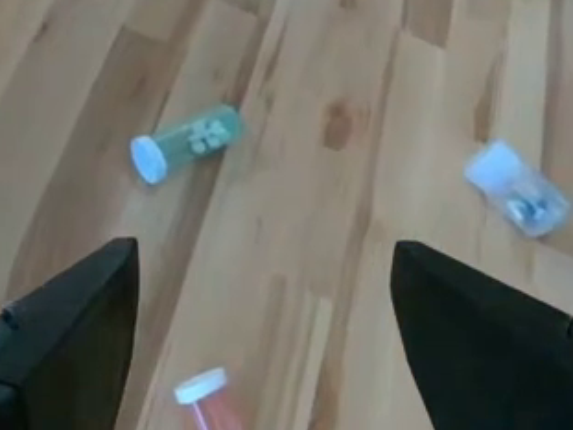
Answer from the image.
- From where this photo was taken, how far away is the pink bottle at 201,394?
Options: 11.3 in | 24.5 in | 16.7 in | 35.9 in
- 11.3 in
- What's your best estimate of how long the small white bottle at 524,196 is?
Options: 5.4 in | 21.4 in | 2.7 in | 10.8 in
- 2.7 in
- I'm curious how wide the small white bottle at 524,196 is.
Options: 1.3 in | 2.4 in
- 1.3 in
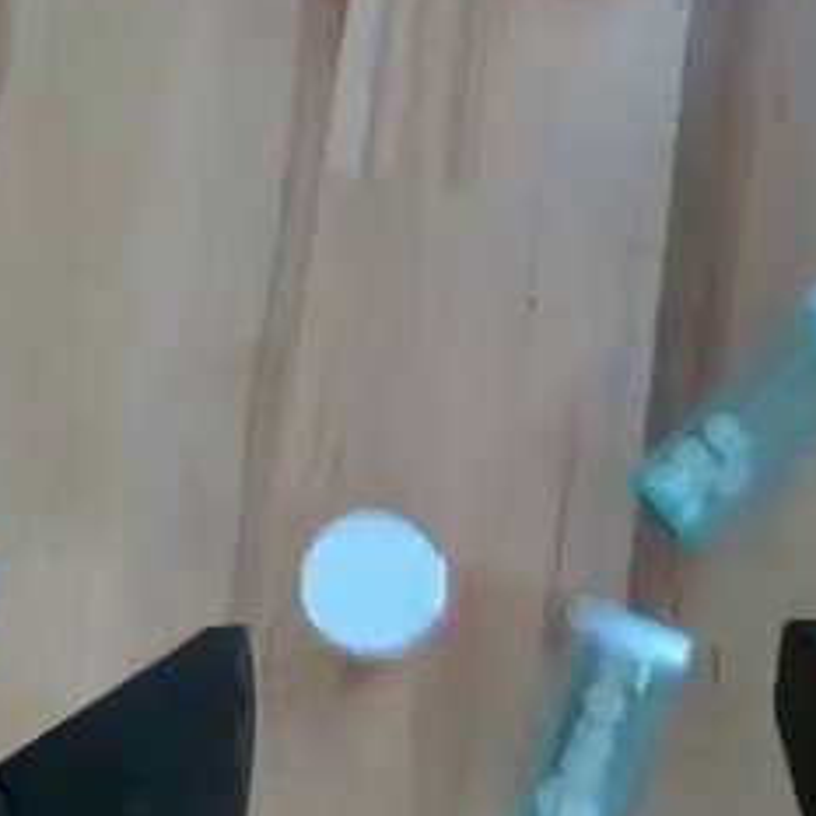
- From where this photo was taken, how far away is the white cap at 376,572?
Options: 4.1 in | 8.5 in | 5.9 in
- 8.5 in
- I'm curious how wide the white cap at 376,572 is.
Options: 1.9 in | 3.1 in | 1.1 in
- 1.1 in
